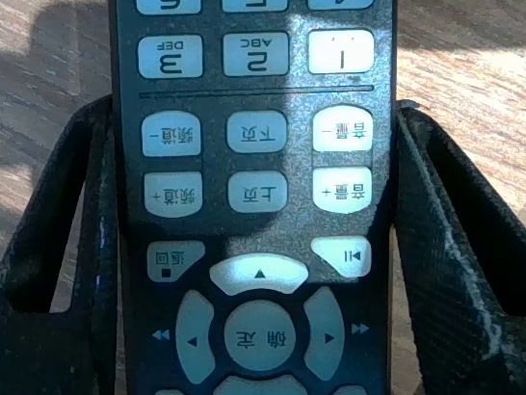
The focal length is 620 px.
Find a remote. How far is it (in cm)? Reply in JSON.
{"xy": [251, 2], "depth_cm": 8.9}
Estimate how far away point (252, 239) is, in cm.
9.1
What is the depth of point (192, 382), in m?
0.093
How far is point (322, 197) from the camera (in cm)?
9.1
